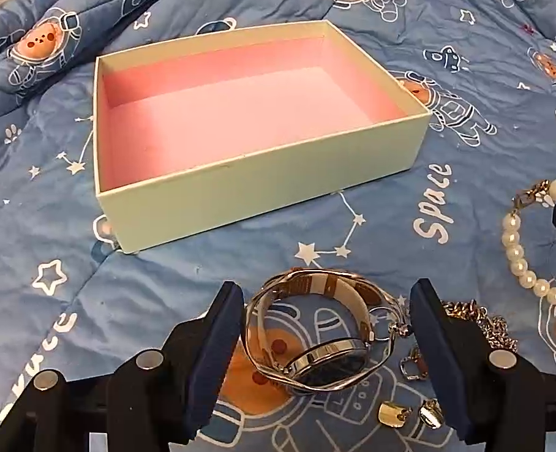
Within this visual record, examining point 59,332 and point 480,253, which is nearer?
point 59,332

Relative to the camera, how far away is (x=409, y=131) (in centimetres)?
21.7

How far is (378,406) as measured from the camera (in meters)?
0.156

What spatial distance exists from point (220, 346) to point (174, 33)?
0.339 metres

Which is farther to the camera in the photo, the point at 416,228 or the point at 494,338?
the point at 416,228

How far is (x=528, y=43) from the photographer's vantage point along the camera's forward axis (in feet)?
1.275

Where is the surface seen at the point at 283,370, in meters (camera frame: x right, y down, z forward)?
(0.001, 0.061, 0.150)

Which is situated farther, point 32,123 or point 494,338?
point 32,123

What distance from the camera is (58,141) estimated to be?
0.810 ft

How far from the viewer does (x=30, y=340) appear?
0.519 feet

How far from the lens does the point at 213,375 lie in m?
0.093

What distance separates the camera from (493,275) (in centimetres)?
20.0

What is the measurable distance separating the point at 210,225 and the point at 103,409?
0.145 m

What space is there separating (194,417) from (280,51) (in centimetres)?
29.9

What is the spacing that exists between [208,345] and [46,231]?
6.66 inches

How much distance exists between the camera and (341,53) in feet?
0.941

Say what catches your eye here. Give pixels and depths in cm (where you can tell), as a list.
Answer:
- silver chain (477, 317)
- watch (324, 342)
- pearl bracelet (520, 262)
- quilt (514, 54): 37.4 cm

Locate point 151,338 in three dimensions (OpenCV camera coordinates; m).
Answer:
(-0.062, 0.055, 0.170)
